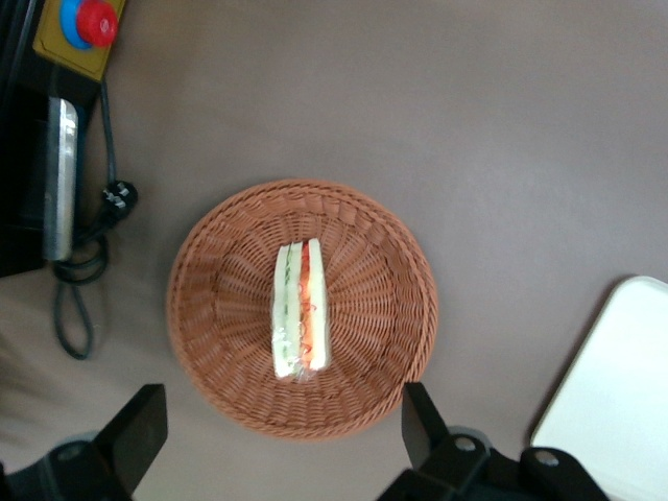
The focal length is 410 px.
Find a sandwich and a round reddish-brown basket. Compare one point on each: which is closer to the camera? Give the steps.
Sandwich: pixel (301, 309), depth: about 39.7 cm
Round reddish-brown basket: pixel (230, 344), depth: about 48.5 cm
Comparison: 39.7 < 48.5
Closer to the camera: sandwich
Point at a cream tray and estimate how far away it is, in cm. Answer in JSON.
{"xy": [616, 386], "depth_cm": 49.3}
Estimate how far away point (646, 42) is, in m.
0.440
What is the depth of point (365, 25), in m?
0.446
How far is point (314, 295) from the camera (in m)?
0.405
